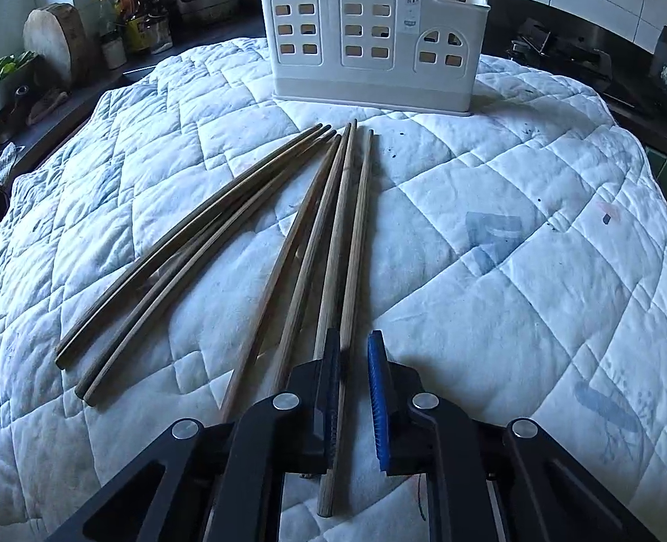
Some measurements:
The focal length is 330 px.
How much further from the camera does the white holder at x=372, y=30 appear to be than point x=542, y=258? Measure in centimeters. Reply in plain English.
I'd say 5 cm.

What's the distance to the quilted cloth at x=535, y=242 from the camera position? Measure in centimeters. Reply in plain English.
I'd say 17 cm.

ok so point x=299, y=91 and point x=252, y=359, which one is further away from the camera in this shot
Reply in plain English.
The more distant is point x=299, y=91.

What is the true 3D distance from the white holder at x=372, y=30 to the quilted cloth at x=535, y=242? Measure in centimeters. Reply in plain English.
Around 20 cm, point to point.

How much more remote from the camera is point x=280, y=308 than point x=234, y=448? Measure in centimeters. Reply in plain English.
Just about 9 cm.

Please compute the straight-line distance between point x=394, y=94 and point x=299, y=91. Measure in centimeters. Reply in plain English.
approx 9 cm

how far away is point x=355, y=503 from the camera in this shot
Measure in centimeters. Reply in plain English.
10 cm, roughly.

